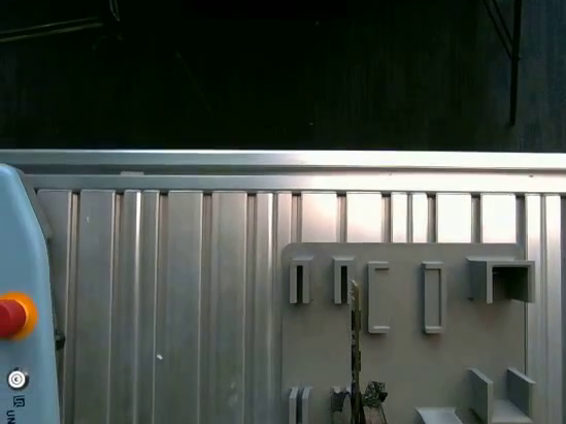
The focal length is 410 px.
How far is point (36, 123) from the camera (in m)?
1.22
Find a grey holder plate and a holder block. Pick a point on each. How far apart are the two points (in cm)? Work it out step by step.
Grey holder plate: pixel (412, 362), depth ≈ 34.9 cm
Holder block: pixel (378, 298), depth ≈ 34.1 cm
Offset in the image plane ≈ 6.3 cm
Depth offset = 34.9 - 34.1 = 0.8 cm
Distance = √(offset in the image plane² + depth offset²) = √(6.3² + 0.8²) = 6.4 cm
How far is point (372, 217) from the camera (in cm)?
35.9
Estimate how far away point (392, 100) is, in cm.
121.0
